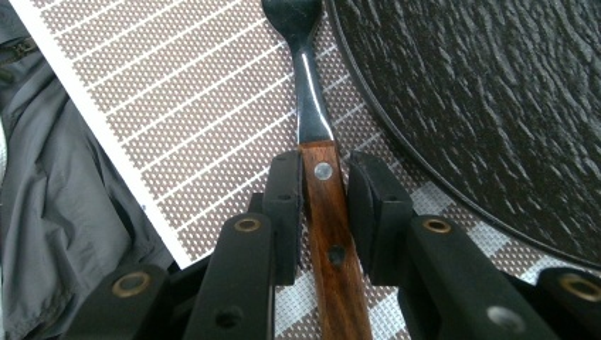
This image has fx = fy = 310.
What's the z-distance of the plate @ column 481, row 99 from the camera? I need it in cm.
10.6 centimeters.
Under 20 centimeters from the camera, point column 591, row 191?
Yes.
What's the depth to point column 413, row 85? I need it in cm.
10.0 centimeters.
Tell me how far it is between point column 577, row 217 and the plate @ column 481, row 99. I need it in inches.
1.8 inches.
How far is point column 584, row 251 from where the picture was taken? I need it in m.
0.089 meters.
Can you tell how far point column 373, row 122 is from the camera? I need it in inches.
4.6 inches.
